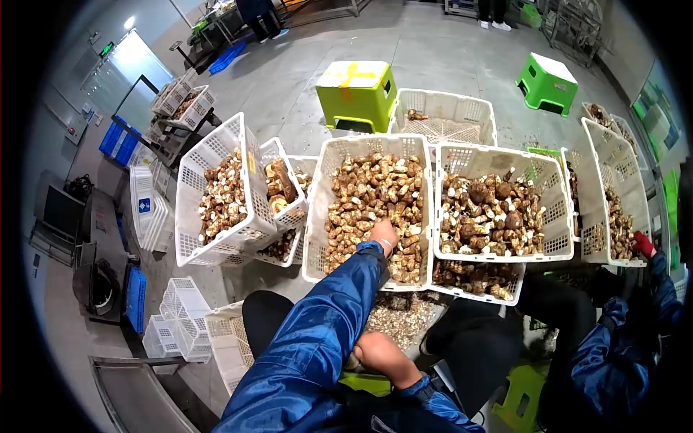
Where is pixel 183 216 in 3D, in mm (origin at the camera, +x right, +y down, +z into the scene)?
(-653, 10, 633)

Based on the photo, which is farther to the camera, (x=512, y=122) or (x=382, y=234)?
(x=512, y=122)

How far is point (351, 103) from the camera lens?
38.74 inches

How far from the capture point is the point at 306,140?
1.257 meters

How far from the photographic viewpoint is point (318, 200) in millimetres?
704

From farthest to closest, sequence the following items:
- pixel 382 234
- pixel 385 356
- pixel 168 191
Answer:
pixel 168 191 > pixel 382 234 > pixel 385 356

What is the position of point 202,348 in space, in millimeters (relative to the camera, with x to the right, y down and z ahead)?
(-928, 804, 880)

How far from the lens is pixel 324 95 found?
1002 mm

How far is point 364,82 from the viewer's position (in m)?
0.874

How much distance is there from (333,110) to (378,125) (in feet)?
0.907

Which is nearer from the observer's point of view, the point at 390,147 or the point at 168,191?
the point at 390,147

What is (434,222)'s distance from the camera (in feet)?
1.849

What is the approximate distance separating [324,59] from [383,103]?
4.191 ft

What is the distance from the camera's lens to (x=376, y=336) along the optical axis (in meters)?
0.375

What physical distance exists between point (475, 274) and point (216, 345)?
3.863 feet

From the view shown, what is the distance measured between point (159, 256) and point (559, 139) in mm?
3161

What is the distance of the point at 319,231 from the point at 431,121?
2.897 feet

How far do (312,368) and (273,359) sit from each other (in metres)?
0.046

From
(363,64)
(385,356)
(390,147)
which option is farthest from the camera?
(363,64)

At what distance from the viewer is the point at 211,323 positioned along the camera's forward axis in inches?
33.28

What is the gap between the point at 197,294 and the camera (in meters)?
1.045

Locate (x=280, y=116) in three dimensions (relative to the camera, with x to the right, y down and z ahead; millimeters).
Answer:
(-568, -713, 1431)

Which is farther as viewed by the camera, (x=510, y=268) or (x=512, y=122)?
(x=512, y=122)
